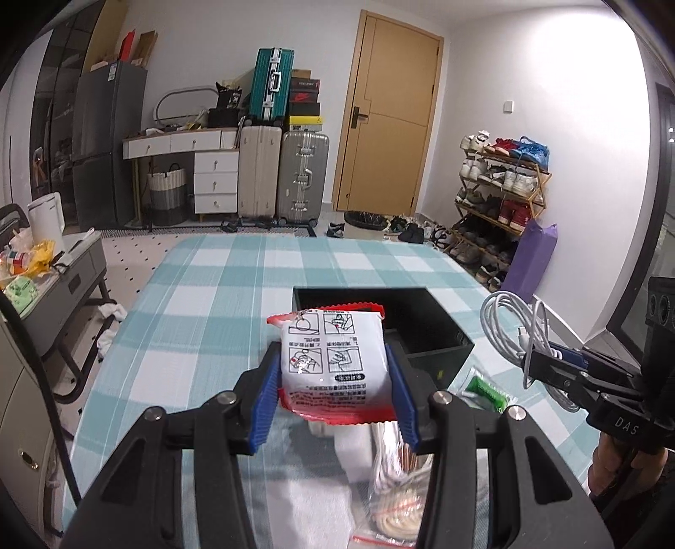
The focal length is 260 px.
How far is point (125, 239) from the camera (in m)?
1.451
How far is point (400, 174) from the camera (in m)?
2.455
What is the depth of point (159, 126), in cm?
154.9
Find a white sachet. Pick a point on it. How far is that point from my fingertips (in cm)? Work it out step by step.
Where the fingertips would meet: pixel (335, 348), depth ≈ 13.1 cm
White sachet: pixel (333, 359), depth ≈ 10.3 cm
Ahead = object depth - fingertip depth = 10.3 - 13.1 = -2.8 cm
Right of the fingertips ≈ -0.1 cm
Down from the fingertips ≈ -0.3 cm
Total distance = √(ahead² + right² + down²) = √((-2.8)² + (-0.1)² + (-0.3)²) = 2.8 cm
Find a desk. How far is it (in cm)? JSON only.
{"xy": [203, 296], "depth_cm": 36.4}
